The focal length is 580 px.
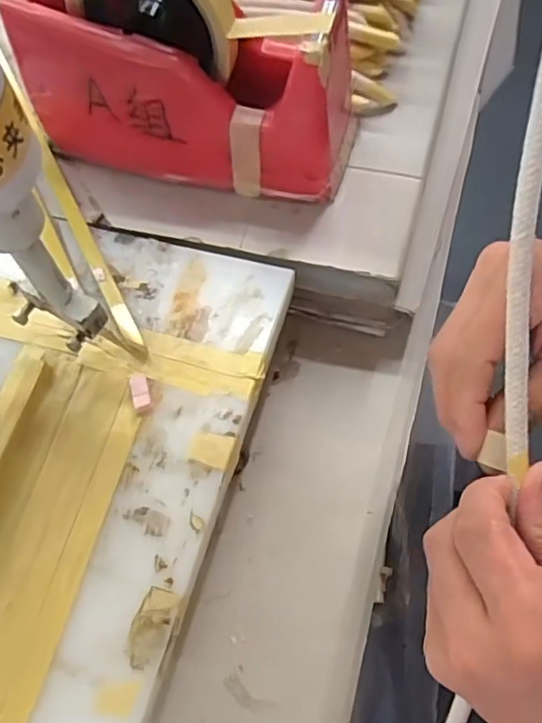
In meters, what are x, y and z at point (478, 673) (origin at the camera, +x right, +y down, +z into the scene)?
(0.077, 0.118, 0.196)

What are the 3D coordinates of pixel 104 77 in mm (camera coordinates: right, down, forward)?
(-97, -154, 368)

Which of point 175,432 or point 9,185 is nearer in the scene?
point 9,185

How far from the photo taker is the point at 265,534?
355mm

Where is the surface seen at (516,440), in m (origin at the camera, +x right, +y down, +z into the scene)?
(0.105, 0.039, 0.248)

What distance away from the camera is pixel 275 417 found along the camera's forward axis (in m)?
0.40

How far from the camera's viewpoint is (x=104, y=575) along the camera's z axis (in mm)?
294

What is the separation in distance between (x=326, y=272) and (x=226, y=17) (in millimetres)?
144

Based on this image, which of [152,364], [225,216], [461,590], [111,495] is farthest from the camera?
[225,216]

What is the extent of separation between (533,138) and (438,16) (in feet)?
0.94

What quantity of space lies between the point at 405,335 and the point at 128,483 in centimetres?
21.9

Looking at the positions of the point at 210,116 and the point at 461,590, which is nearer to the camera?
the point at 461,590

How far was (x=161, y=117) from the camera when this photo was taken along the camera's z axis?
1.227ft

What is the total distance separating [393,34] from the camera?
428 mm

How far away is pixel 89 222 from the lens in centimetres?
40.3

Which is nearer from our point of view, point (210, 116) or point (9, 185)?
point (9, 185)

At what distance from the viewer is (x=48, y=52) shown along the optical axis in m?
0.37

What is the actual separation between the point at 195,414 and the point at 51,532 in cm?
10.4

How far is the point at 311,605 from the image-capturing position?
1.085ft

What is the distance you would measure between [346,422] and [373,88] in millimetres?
225

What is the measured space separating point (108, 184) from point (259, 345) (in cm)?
16.2

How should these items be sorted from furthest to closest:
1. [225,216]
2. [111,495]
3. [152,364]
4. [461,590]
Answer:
[225,216] > [152,364] > [111,495] > [461,590]

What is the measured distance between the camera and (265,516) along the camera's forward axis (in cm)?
36.2
